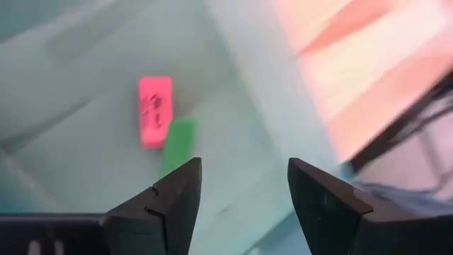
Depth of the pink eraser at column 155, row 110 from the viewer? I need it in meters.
About 0.168 meters from the camera.
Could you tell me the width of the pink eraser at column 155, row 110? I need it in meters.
Maybe 0.025 meters.
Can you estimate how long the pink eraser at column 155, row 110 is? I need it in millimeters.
Around 55 millimeters, longest side.
